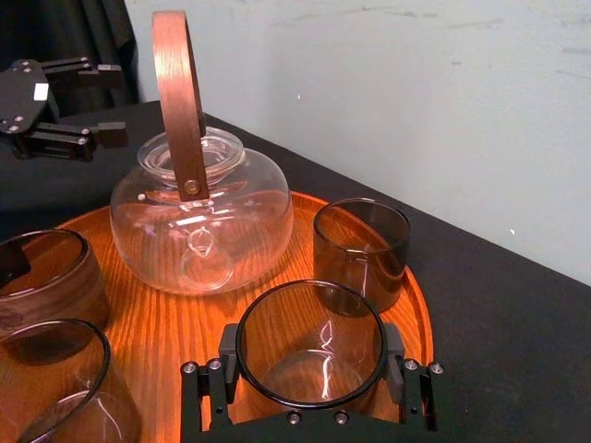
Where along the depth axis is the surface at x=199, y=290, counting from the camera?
25.6 centimetres, roughly.
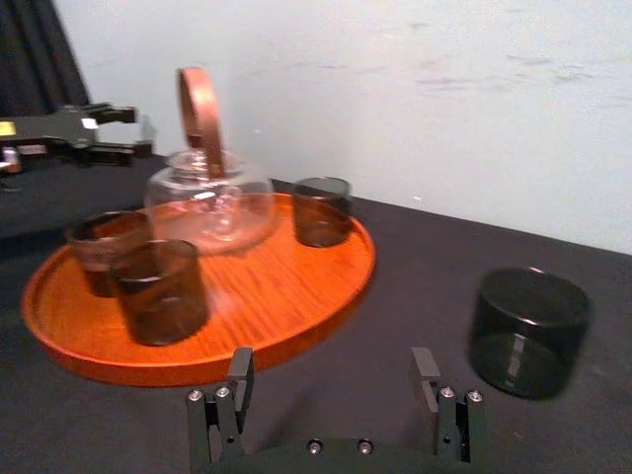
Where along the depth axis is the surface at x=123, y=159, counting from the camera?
40.1 centimetres, roughly.
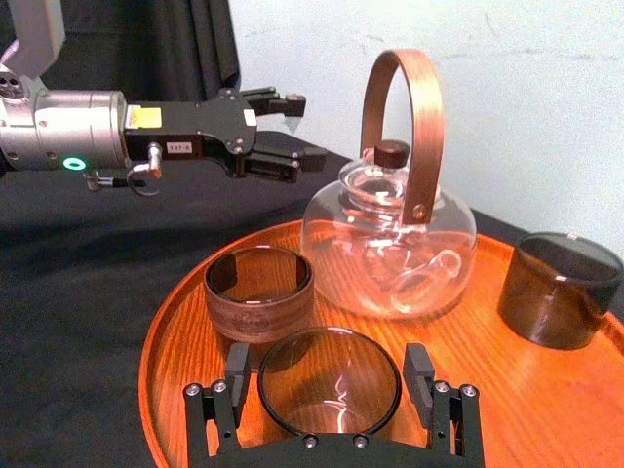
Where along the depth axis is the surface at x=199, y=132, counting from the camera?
29.2 centimetres, roughly.
